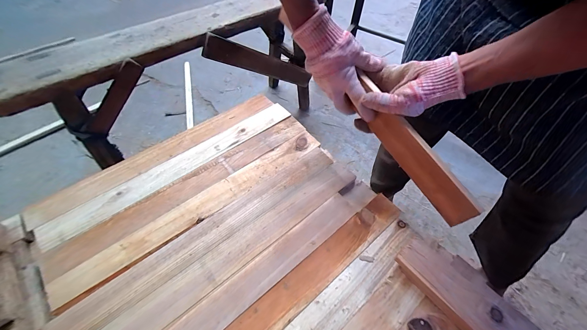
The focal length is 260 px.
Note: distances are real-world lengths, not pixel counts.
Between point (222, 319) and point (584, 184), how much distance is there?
0.591 m

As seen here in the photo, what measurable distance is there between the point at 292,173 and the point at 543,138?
0.406 meters

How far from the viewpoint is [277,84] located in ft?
4.219

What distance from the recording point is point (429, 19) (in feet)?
1.538

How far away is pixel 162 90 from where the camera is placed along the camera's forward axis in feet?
4.067

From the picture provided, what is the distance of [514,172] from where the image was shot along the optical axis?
46.6cm

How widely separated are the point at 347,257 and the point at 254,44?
1.345 metres

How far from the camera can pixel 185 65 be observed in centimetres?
131.1

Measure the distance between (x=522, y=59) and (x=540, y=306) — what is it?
2.662 ft

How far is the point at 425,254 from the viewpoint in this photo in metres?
0.403

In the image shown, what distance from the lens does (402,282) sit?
0.400 metres

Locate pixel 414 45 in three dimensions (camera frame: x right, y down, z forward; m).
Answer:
(0.235, -0.232, 0.503)

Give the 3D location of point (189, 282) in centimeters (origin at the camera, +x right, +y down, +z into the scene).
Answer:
(-15.4, 17.4, 38.3)

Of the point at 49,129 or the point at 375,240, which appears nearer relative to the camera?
the point at 375,240

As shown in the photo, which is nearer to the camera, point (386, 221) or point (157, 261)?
point (157, 261)

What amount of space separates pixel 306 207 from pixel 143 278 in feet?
0.895

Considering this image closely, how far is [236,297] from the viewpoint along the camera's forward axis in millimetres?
375

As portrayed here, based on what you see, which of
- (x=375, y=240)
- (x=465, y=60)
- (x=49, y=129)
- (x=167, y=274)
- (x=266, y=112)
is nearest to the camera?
(x=465, y=60)

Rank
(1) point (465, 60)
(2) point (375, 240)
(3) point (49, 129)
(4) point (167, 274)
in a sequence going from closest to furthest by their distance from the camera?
(1) point (465, 60) → (4) point (167, 274) → (2) point (375, 240) → (3) point (49, 129)

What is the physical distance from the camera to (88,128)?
0.671 metres

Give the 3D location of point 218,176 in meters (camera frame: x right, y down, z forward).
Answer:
(-0.143, 0.021, 0.492)

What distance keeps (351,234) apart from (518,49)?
13.17 inches
